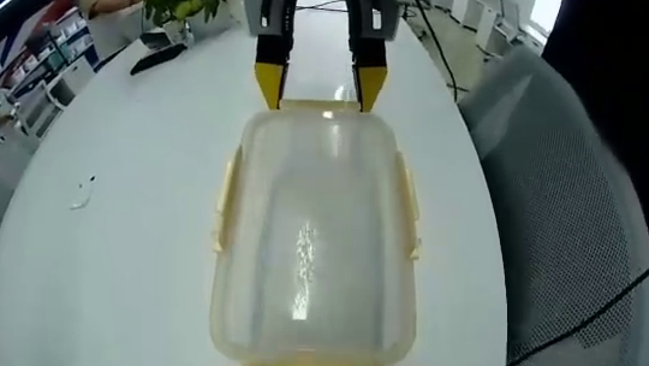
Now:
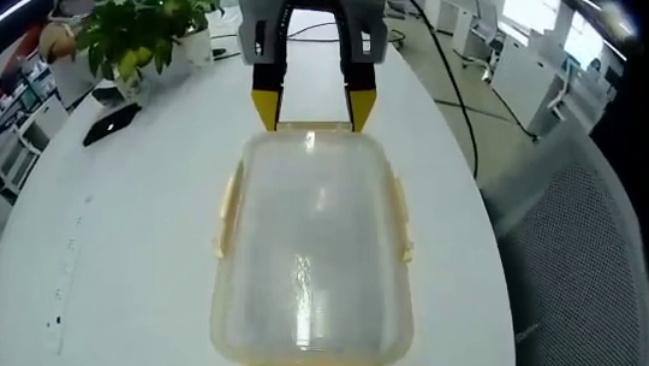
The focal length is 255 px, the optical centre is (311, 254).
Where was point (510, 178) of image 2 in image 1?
[477, 92]
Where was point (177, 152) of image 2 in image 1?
[220, 68]
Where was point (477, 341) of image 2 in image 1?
[450, 183]
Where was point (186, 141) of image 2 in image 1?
[229, 63]
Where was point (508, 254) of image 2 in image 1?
[482, 149]
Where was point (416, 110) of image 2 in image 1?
[410, 56]
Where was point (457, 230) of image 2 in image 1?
[431, 117]
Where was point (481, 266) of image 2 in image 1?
[451, 141]
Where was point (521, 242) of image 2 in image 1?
[490, 138]
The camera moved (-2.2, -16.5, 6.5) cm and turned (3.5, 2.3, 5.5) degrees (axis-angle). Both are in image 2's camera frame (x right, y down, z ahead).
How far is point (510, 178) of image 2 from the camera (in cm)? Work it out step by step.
Same point in image 1: (477, 92)
Lens distortion: too large to triangulate
Estimated depth ≈ 23.4 cm
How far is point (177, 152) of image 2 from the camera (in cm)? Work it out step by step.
Same point in image 1: (220, 68)
Lens distortion: too large to triangulate
Estimated depth ≈ 32.4 cm
